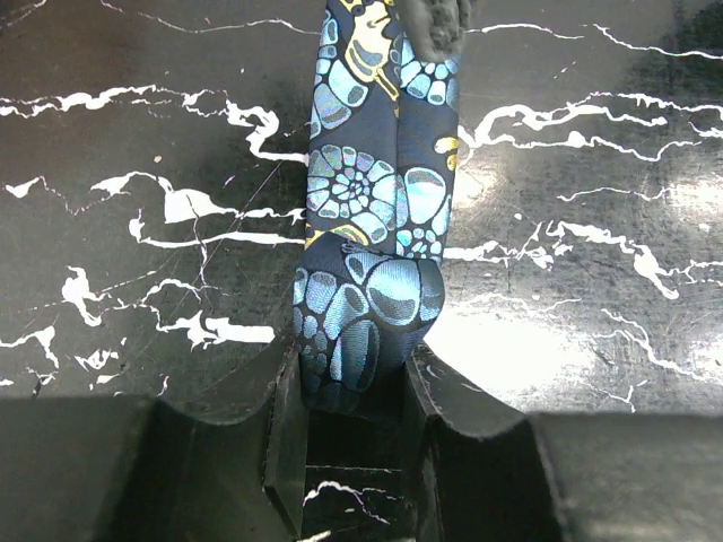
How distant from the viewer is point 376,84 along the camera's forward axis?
0.163 metres

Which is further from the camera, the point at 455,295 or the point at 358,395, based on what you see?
the point at 455,295

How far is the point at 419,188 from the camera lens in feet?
0.524

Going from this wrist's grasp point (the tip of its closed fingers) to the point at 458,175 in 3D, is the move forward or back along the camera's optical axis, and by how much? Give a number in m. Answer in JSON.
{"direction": "forward", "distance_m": 0.023}

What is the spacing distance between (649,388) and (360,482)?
0.107 m

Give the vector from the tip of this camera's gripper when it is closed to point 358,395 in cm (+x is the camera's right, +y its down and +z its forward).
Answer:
(0.1, 1.1, -4.0)

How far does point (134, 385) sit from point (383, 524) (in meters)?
0.095

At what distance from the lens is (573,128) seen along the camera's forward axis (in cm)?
17.9

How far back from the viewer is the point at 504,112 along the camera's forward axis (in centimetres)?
18.0

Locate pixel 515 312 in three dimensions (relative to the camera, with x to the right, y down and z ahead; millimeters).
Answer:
(55, 13, 160)

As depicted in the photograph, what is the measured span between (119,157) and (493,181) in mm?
145

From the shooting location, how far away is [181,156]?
16.9 cm

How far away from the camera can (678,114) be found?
0.600 ft

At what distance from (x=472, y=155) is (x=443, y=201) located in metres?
0.028

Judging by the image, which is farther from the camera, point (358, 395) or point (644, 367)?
point (644, 367)

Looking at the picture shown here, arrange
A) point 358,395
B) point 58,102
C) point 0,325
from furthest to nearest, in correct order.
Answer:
point 58,102 → point 0,325 → point 358,395

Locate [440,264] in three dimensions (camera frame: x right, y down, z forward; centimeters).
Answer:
(2.8, -0.4, 16.0)

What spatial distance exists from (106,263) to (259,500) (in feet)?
0.423

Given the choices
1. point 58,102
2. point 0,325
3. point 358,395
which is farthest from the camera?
point 58,102

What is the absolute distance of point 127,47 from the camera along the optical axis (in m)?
0.180

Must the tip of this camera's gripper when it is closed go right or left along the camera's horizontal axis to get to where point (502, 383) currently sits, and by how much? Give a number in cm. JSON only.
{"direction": "right", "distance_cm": 5.0}

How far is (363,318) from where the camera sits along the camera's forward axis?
10.5 cm

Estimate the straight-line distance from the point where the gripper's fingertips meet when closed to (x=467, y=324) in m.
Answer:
0.040

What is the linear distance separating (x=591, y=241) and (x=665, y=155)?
0.052 m

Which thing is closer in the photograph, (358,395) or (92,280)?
(358,395)

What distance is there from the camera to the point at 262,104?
0.176m

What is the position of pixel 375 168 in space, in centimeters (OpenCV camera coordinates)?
(0.4, -3.8, 15.7)
